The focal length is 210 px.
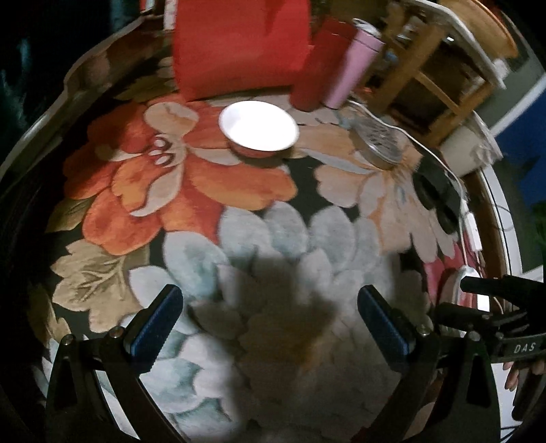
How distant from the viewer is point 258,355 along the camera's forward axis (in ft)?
0.708

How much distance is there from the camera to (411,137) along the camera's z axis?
1.708ft

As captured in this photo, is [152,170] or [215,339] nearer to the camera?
[215,339]

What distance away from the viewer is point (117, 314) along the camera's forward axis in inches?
7.27

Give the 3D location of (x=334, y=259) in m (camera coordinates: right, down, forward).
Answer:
(0.091, 0.046, 0.289)

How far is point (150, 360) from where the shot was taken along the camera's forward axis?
0.066m

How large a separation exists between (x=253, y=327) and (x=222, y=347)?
0.044 m

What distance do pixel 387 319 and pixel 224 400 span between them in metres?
0.223

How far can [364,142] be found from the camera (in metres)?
0.372

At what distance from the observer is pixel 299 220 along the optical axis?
11.66 inches

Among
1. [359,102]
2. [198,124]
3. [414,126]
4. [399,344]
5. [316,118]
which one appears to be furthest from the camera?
[414,126]

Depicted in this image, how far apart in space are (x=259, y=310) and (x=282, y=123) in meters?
0.272

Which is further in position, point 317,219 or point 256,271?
point 317,219

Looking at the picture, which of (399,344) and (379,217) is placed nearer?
(399,344)

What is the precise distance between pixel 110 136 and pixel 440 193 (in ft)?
2.336

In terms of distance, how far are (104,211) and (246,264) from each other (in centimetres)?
21.1

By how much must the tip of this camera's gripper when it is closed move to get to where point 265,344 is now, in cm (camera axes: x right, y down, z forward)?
(-0.6, 10.4, 9.3)

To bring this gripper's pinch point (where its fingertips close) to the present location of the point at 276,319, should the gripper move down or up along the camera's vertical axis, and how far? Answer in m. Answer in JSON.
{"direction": "down", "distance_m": 0.077}

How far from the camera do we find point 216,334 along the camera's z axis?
21.3 centimetres

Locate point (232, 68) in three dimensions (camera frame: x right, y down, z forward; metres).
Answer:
(-0.068, -0.276, 0.285)

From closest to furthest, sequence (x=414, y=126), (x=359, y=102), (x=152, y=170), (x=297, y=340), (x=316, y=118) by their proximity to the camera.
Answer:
(x=297, y=340)
(x=152, y=170)
(x=316, y=118)
(x=359, y=102)
(x=414, y=126)

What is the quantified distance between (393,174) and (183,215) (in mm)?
432

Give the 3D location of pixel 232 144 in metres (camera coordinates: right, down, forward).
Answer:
(-0.053, -0.114, 0.270)

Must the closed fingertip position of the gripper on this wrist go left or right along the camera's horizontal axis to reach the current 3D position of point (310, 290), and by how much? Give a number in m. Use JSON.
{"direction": "right", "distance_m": 0.051}

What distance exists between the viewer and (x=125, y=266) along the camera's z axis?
208 mm

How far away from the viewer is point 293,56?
0.970 ft

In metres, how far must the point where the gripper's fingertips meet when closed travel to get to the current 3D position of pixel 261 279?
0.125
